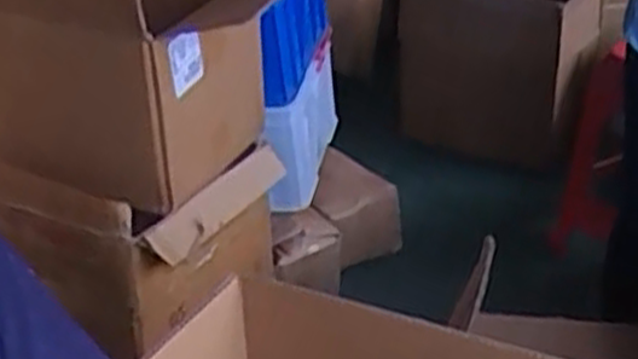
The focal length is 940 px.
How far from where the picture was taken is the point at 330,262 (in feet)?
6.322

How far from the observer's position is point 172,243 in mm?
1456

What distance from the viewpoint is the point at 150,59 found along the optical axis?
53.42 inches

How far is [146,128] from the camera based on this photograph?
141.3 cm

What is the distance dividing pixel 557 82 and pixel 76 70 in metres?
1.331

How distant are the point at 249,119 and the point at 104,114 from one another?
0.326m

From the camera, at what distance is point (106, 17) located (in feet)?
4.349

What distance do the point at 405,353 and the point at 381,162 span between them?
6.231ft

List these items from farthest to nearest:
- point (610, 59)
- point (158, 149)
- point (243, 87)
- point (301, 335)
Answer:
point (610, 59), point (243, 87), point (158, 149), point (301, 335)

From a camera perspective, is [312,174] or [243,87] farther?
[312,174]

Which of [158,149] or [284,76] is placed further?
[284,76]

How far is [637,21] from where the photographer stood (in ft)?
4.272

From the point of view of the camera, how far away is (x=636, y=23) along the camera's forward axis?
1.311 m

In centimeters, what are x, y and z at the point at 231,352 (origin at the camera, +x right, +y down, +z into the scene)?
(-8.9, 17.8, 100.0)

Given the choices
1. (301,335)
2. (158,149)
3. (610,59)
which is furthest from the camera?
(610,59)

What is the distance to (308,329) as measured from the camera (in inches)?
37.58

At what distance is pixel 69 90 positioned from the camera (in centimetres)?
140.6

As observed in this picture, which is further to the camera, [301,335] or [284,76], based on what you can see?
[284,76]

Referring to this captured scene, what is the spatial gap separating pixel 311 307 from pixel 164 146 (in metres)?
0.556

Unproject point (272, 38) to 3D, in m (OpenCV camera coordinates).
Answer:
(-0.087, -0.266, 1.779)

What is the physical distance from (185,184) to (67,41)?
0.306 meters

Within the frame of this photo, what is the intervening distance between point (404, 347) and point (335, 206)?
1.200 metres

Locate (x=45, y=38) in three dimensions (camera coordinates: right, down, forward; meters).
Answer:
(-0.388, -0.202, 1.377)
